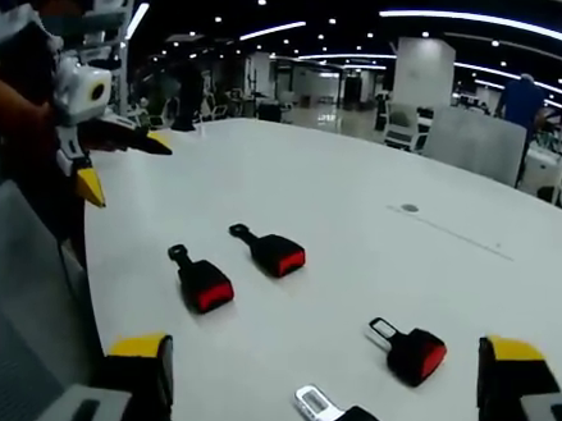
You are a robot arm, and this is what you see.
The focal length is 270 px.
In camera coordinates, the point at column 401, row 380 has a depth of 20 centimetres.
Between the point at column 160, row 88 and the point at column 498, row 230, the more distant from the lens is the point at column 160, row 88.
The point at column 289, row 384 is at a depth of 21 centimetres.
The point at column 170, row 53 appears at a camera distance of 552 centimetres.
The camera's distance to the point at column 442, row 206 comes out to 56 centimetres.
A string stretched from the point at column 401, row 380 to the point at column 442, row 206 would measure 49 centimetres.
